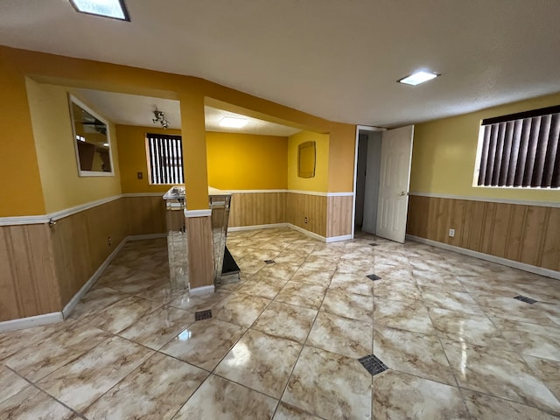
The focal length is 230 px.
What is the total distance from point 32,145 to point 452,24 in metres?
3.10

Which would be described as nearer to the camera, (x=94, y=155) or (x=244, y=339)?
(x=244, y=339)

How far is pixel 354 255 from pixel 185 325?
2.66 meters

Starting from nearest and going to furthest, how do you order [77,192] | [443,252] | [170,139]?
[77,192]
[443,252]
[170,139]

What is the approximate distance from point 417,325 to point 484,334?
0.48 m

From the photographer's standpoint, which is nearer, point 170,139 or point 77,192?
point 77,192

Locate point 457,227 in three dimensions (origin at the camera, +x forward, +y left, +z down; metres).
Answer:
(3.67, -2.89, 0.29)

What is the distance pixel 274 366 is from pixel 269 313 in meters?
0.59

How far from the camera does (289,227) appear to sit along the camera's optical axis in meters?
5.61

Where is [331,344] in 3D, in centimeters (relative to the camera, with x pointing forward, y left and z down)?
(169, -38, 101)

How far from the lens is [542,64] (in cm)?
194

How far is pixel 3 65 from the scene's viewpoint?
162 cm

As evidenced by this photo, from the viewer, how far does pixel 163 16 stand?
134cm

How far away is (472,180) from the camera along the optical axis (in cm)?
346

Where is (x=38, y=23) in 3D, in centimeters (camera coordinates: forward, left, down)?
(140, 149, -116)

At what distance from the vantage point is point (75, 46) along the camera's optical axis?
5.46 feet

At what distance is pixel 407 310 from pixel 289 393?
1.41 m

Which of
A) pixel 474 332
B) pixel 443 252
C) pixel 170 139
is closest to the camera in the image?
pixel 474 332

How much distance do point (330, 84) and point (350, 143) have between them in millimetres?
2066

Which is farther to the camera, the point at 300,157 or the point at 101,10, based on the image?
the point at 300,157

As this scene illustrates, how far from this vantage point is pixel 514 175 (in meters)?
3.08

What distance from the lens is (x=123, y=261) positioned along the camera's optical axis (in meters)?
3.36

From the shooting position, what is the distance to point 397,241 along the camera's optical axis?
430 cm
